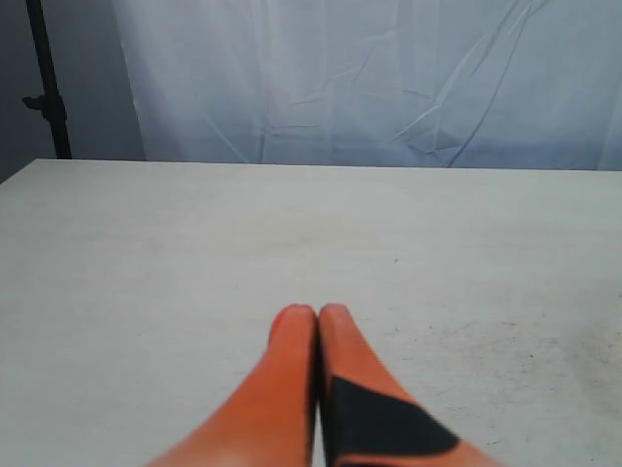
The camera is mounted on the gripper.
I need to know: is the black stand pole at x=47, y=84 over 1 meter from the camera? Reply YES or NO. NO.
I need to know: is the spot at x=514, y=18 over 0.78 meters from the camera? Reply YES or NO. NO.
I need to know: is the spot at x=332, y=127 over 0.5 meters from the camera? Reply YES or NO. YES.
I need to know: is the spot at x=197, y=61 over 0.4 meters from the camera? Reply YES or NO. YES.
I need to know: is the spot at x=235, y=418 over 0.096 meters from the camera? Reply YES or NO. NO.
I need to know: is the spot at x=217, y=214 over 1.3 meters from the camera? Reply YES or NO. NO.
